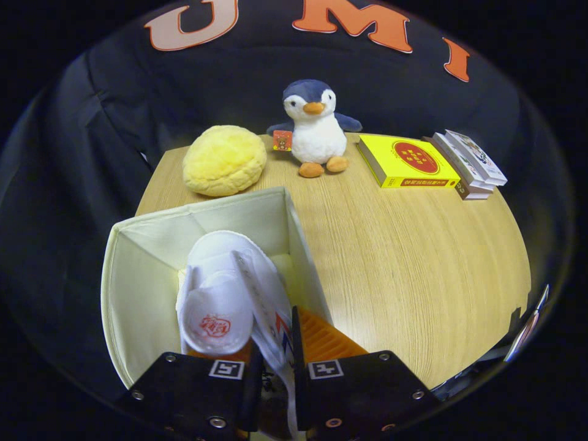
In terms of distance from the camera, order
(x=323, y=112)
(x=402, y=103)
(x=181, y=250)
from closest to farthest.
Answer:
(x=181, y=250)
(x=323, y=112)
(x=402, y=103)

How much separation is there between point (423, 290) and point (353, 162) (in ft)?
1.139

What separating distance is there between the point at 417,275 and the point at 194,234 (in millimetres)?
350

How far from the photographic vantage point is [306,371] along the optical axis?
6.0 cm

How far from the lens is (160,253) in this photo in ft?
0.712

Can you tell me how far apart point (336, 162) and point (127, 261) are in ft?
1.310

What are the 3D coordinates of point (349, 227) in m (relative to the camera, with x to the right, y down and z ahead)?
(0.097, 0.013, 0.342)

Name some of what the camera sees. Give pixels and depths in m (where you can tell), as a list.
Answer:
- plush penguin (313, 130): 0.341 m
- yellow round cushion (224, 160): 0.297 m
- white shoe (229, 288)
- open storage box (138, 269): 0.179 m
- bench (406, 257): 0.311 m
- yellow book (406, 162): 0.403 m

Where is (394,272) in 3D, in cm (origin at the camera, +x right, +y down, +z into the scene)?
(17.0, 9.6, 29.6)

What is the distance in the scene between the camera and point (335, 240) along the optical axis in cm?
32.7

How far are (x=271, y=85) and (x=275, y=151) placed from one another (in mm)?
256

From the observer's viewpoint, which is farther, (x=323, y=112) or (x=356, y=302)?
(x=323, y=112)

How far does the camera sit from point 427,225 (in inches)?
13.78

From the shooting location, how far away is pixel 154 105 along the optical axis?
453 millimetres

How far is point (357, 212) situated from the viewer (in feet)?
1.184

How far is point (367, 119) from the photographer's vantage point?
0.544 metres

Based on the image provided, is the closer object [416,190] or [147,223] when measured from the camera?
[147,223]

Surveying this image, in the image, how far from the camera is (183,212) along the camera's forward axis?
6.78 inches
